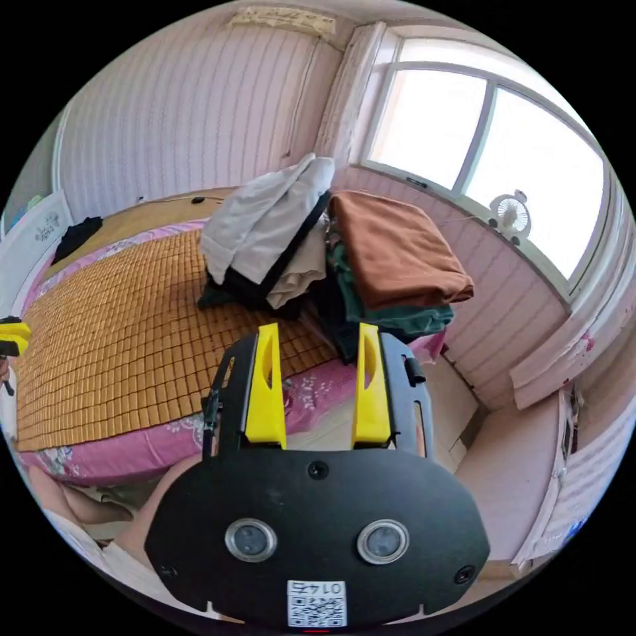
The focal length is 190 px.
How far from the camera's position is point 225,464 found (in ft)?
0.142

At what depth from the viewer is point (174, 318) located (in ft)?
1.260

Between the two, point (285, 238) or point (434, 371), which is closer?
point (285, 238)

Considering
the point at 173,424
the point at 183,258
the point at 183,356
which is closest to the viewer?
the point at 173,424

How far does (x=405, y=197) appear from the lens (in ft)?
3.575

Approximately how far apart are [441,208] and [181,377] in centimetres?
148.6

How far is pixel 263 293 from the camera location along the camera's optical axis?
371 millimetres

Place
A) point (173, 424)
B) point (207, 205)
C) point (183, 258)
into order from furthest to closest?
1. point (207, 205)
2. point (183, 258)
3. point (173, 424)

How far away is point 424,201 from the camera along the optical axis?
98.0cm

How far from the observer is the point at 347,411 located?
0.836 meters

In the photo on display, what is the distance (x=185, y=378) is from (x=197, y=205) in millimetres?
1265

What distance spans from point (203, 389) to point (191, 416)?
0.184 feet

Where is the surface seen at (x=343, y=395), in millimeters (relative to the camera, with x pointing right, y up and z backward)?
(58, -161, -406)

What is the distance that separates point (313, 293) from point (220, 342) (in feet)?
0.754

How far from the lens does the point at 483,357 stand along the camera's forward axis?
3.092ft

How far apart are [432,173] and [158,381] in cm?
174.3

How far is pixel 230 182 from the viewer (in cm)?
137.1

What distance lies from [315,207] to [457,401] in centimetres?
137.6

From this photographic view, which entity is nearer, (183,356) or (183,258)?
(183,356)

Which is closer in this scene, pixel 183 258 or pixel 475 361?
pixel 183 258

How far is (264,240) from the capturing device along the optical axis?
0.348m

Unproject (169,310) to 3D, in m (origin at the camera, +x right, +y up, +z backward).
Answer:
(-0.390, 0.037, -0.398)

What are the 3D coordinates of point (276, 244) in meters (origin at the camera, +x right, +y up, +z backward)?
(-0.085, 0.163, -0.353)
